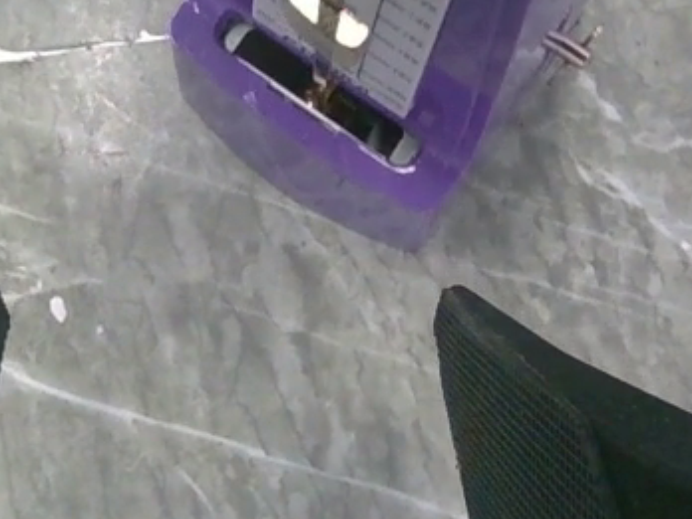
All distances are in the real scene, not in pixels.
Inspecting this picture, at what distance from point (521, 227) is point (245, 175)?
0.284ft

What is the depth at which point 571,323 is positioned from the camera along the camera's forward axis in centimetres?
27.0

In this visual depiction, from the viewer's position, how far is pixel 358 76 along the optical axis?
193 mm

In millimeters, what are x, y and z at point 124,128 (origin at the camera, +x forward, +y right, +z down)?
(273, -72, -43)

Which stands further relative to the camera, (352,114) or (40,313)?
(40,313)

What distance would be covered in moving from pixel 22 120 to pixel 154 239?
6.0cm

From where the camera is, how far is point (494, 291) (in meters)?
0.271

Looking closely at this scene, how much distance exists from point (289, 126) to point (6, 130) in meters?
0.116

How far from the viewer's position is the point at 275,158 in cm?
27.2

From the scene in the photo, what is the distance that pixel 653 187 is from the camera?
0.270 m

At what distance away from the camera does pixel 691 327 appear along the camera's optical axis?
27.0 centimetres

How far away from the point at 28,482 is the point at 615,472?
0.771 ft

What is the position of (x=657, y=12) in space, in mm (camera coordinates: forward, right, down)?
(270, 94, -76)

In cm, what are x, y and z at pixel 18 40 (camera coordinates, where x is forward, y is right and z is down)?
(27.4, -10.9, -7.3)

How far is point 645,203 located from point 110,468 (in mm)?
184

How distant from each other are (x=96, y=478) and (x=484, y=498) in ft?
0.598

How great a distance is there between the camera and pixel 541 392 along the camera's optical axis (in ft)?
0.331

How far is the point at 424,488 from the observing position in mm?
271

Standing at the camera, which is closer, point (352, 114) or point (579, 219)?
point (352, 114)

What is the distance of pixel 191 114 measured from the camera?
27.2cm
